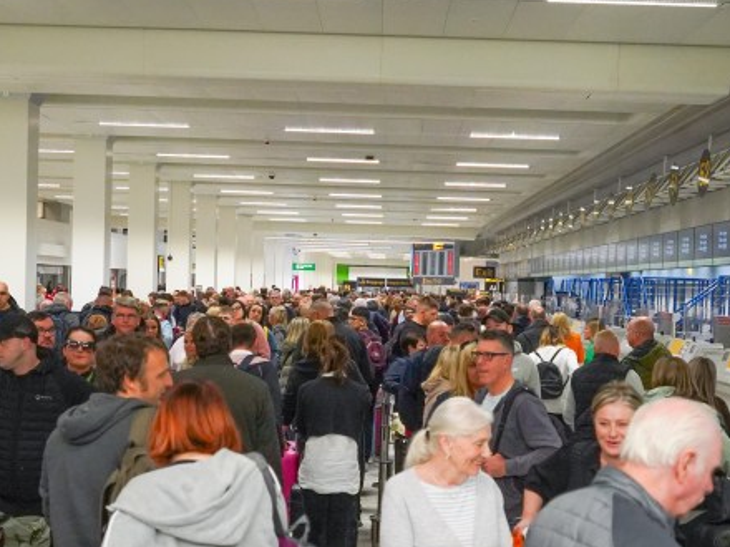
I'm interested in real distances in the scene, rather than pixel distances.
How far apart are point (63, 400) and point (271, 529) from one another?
106 inches

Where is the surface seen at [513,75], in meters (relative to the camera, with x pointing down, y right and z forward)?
(-2.18, 1.65, 12.77)

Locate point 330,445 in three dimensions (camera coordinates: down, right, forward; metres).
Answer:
(0.95, -0.19, 6.28)

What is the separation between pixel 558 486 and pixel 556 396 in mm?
4489

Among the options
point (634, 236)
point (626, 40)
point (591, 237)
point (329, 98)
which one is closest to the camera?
point (626, 40)

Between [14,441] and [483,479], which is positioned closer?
[483,479]

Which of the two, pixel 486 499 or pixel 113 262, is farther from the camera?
pixel 113 262

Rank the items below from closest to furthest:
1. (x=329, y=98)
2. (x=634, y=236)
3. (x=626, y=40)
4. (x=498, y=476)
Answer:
(x=498, y=476) → (x=626, y=40) → (x=329, y=98) → (x=634, y=236)

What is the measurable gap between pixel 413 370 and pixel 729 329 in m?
6.85

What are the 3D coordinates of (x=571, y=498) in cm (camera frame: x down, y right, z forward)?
(44, 40, 220)

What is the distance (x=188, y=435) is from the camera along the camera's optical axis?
9.21 ft

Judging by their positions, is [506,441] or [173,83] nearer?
[506,441]

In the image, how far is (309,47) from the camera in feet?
42.3

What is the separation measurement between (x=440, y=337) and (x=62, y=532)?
6.05 meters

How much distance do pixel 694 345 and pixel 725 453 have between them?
35.4ft

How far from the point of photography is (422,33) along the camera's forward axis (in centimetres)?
1262

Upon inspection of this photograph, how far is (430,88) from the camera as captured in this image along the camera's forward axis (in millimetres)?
14054

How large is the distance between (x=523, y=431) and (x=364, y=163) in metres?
20.1

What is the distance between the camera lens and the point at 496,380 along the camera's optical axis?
5.37 metres

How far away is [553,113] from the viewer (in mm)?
17277

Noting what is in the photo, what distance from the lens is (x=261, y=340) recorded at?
7.03 meters

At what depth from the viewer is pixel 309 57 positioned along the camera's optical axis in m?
12.9

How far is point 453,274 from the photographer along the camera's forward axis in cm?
5319
